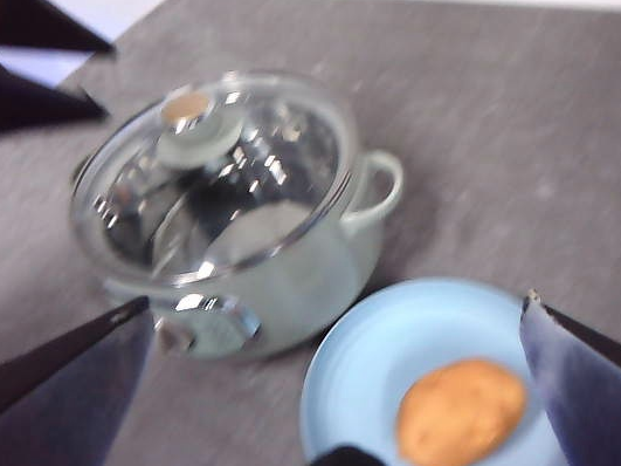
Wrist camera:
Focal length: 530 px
Identify whether the lid is left or right of the gripper in the image. Answer: left
Tell me how much farther the gripper must advance to line up with the lid. Answer: roughly 15.7 inches
In the camera on the hand, the plate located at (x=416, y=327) is how much up or down from the gripper center line? Answer: down: 7.0 inches
To get my fingers lined up with the plate, which way and how far do I move sideways? Answer: right: 2.6 inches
What distance along the pointing axis separates the jaws from the plate? Answer: roughly 10.1 inches
